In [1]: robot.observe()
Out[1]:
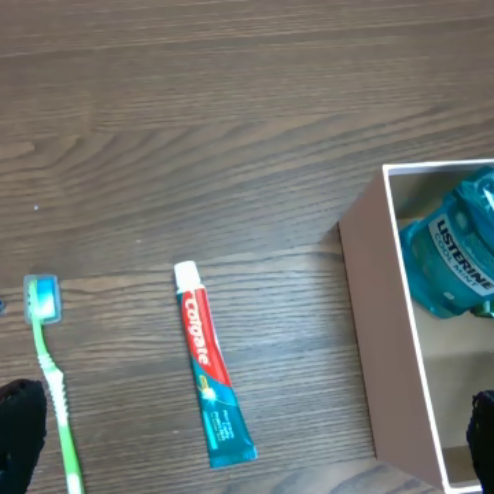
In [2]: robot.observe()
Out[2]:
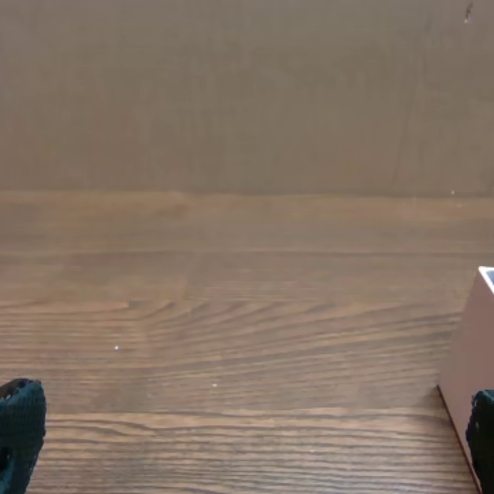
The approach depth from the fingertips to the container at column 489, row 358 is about 0.131 metres.
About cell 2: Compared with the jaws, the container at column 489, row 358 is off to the right.
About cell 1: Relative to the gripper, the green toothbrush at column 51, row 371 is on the left.
